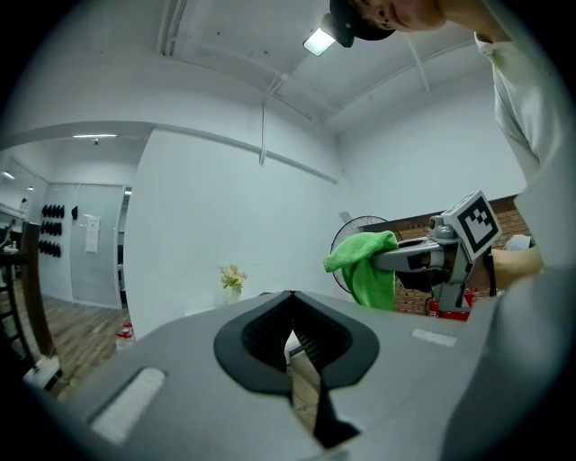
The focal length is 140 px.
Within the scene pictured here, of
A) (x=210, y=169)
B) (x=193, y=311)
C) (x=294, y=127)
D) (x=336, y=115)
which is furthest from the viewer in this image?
(x=336, y=115)

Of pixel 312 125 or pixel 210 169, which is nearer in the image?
pixel 210 169

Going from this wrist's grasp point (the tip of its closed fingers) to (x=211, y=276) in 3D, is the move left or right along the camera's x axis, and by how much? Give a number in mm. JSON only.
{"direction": "left", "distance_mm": 578}

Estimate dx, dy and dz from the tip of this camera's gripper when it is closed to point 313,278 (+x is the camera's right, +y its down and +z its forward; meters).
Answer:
(0.264, 0.507, 1.343)

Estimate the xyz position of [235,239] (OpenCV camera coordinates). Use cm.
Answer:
(-43.0, 9.0, 103.6)

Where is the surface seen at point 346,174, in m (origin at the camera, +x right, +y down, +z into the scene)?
(0.957, -0.905, 2.067)

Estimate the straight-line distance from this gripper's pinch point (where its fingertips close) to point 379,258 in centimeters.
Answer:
14.1

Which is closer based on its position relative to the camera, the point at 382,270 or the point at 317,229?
the point at 382,270

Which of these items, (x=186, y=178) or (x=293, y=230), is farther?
(x=293, y=230)

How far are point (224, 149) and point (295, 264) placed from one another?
1297 millimetres

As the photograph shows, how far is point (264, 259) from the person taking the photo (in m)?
1.153

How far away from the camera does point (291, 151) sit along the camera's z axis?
148.8 cm

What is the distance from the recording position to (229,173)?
108.4 centimetres

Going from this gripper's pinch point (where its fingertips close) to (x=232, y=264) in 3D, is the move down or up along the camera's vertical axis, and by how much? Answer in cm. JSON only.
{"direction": "down", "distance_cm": 22.4}

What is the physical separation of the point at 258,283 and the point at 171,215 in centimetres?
85.3

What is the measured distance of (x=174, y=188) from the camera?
806 mm

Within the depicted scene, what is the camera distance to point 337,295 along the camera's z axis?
164.6cm

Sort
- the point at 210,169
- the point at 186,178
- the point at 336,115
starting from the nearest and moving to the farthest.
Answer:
the point at 186,178 → the point at 210,169 → the point at 336,115

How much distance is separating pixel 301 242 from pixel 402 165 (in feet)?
5.546

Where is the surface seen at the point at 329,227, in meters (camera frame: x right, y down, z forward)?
(0.544, -0.017, 1.775)

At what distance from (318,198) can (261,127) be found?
1.098 meters

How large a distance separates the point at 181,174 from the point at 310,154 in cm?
151.4

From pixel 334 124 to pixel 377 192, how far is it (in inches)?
57.17

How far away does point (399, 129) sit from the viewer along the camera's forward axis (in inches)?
54.00

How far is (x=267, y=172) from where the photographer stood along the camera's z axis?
1.320 metres

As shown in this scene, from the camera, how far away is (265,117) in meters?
1.347

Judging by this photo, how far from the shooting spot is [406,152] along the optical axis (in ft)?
4.386
